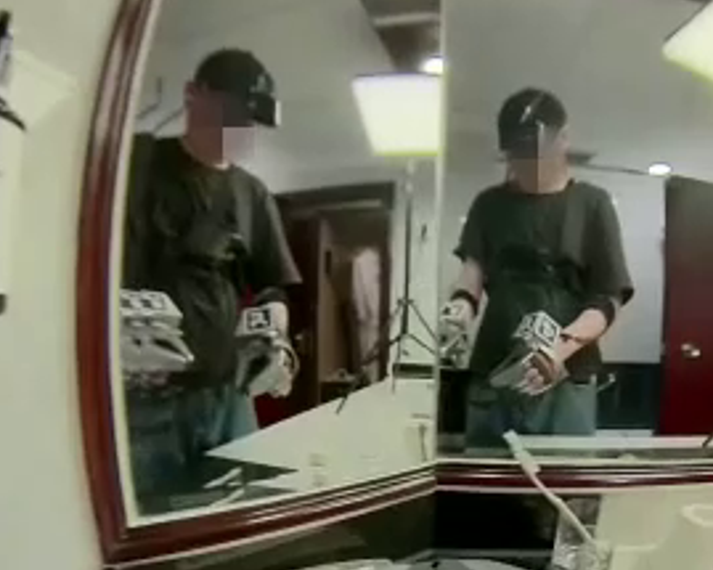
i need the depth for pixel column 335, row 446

approx. 422 mm

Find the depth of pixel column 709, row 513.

approx. 312 mm

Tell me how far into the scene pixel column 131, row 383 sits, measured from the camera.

approx. 330 mm

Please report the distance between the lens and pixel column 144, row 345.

approx. 340 mm

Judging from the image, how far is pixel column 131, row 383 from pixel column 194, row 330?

approx. 73 mm

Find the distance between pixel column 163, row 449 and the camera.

approx. 338 mm

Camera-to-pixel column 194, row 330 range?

approx. 368 mm

